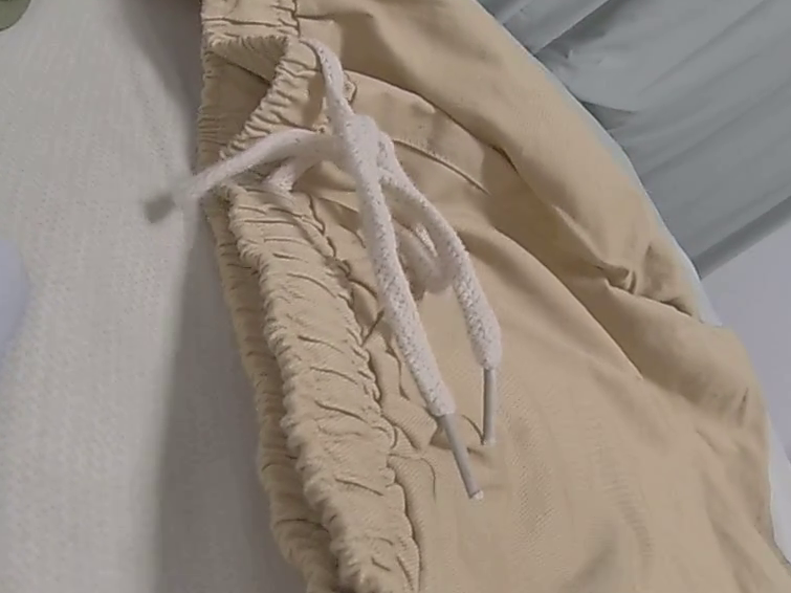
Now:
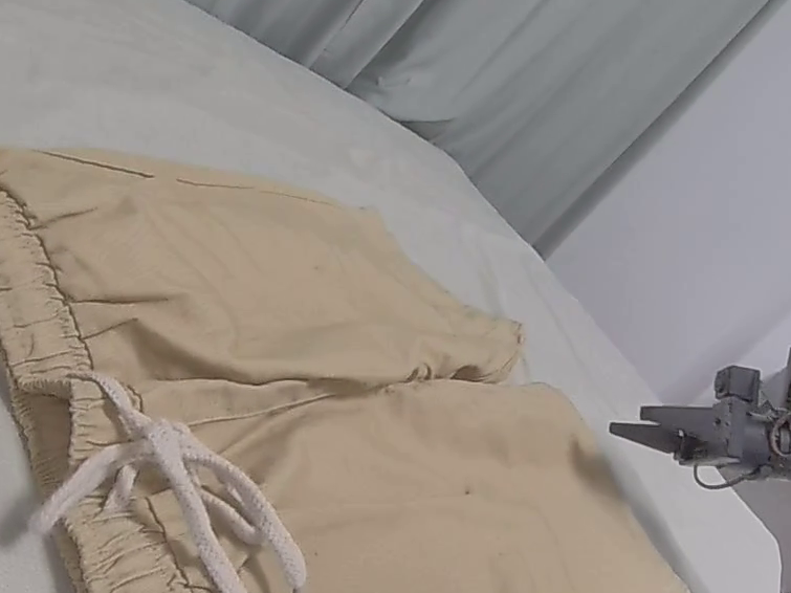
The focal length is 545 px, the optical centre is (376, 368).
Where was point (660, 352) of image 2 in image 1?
[789, 410]
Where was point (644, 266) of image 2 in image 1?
out of view
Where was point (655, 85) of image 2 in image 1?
out of view
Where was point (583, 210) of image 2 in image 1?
[745, 241]
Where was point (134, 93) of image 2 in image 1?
out of view
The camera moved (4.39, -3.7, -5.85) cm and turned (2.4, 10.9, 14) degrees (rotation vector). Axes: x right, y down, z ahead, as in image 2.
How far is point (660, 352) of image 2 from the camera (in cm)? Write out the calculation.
Same point in image 1: (789, 410)
Lens distortion: too large to triangulate
Depth: about 204.6 cm
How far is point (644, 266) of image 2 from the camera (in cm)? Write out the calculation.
Same point in image 1: out of view, so can't triangulate
Depth: about 206.7 cm
